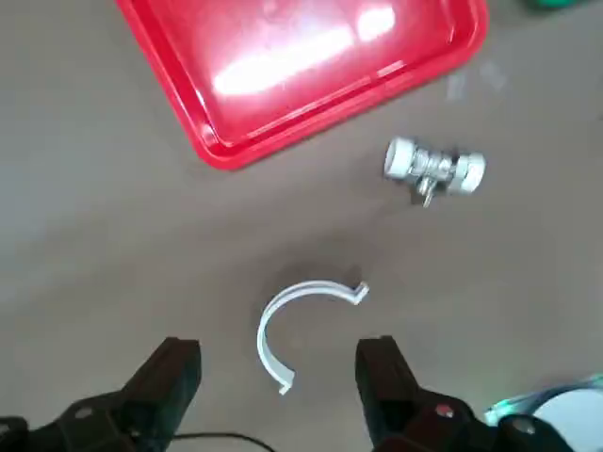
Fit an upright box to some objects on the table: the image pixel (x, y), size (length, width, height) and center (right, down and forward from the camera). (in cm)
1. white round object: [400, 152], [4.3, 2.4, 4.1], [10.7, -7.7, 40.8] cm
2. silver metal valve: [429, 172], [10.4, 6.4, 4.2], [14.2, -6.0, 41.2] cm
3. white round object: [284, 375], [19.0, 9.4, 2.4], [-0.6, 12.8, 48.1] cm

